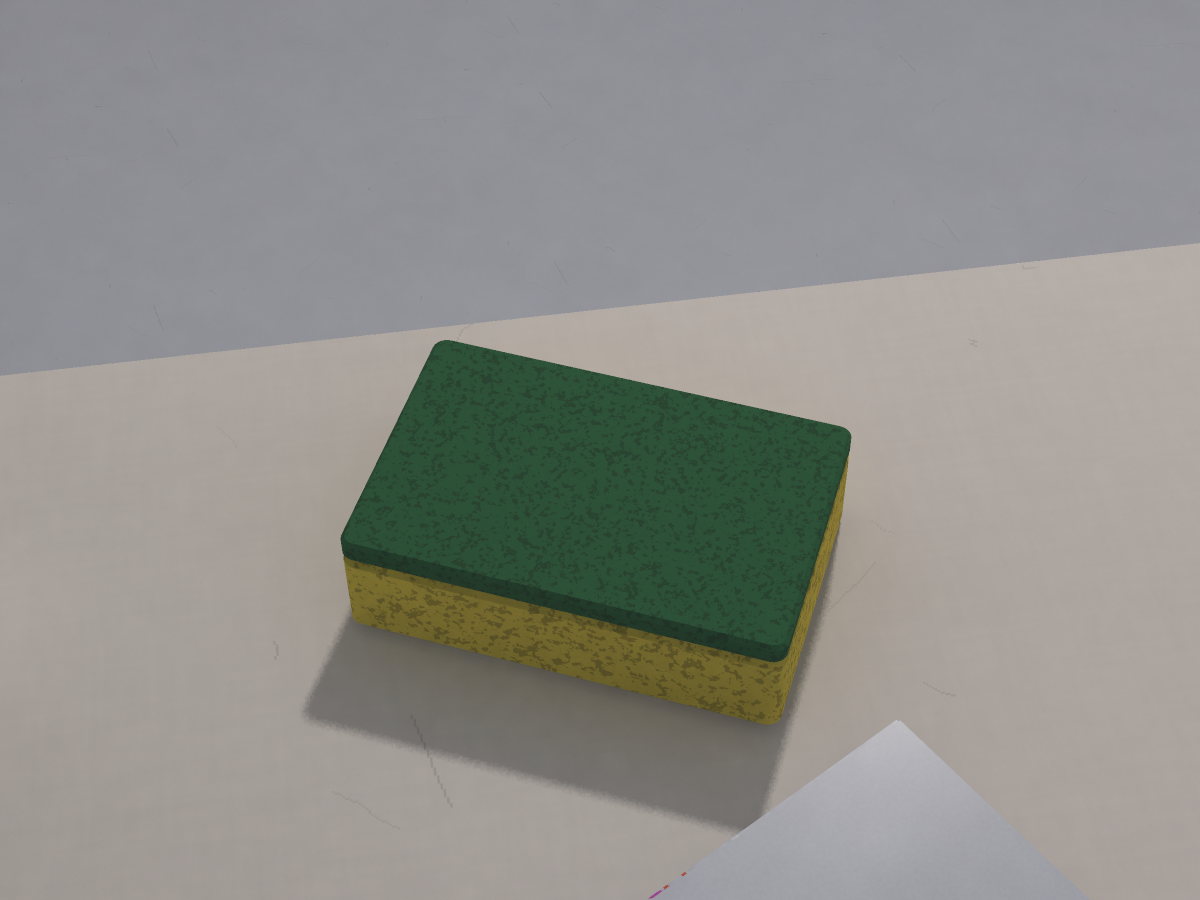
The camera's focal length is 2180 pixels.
Please give distance of the sponge near (600, 529) from the spot at (140, 123). Measure in inches. Return JSON. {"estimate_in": 48.8}
What distance is the sponge near (600, 529) from the camera at in inches? Return JSON. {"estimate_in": 19.5}
The spot at (683, 423) nearer to the lens than the spot at (485, 317)? Return JSON. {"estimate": true}
